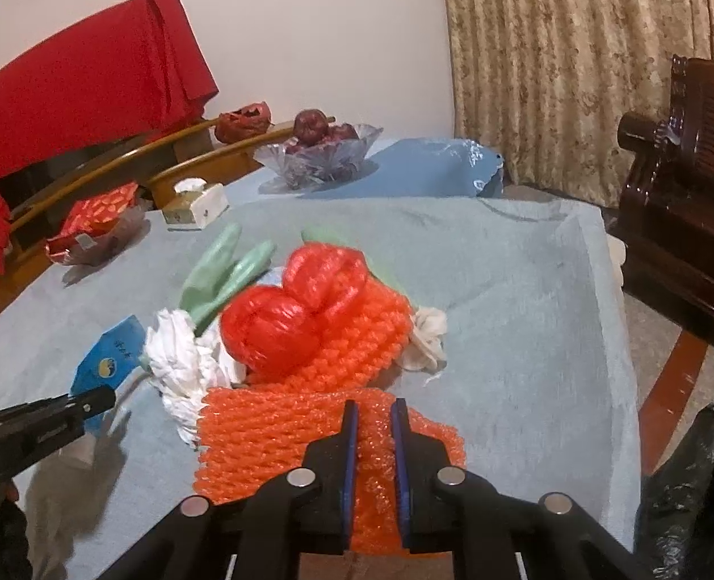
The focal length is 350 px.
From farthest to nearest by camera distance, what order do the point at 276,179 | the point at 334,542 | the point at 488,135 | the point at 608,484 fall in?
1. the point at 488,135
2. the point at 276,179
3. the point at 608,484
4. the point at 334,542

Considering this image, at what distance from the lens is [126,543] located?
0.136 metres

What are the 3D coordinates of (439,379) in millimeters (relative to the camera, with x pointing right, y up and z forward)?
(53, -57, 215)

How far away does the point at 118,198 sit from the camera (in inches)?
24.68

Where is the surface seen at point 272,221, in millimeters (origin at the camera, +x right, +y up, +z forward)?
(-124, 102, 498)

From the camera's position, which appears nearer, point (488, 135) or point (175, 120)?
point (175, 120)

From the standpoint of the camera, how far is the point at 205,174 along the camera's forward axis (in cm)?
123.1

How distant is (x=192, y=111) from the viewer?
113.5 cm

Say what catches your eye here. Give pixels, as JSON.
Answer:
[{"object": "orange foam net", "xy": [272, 427]}]

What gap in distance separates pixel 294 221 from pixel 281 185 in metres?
0.305

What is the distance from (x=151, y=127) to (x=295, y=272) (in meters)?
1.338

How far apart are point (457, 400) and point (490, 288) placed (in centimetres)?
12.0

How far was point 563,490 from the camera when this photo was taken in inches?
4.95

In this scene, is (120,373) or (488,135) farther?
(488,135)

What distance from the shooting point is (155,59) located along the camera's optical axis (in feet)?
3.151

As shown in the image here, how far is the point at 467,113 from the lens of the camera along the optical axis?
218.8 centimetres

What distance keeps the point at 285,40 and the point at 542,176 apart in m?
1.720

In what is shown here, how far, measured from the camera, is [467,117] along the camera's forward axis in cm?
220.0
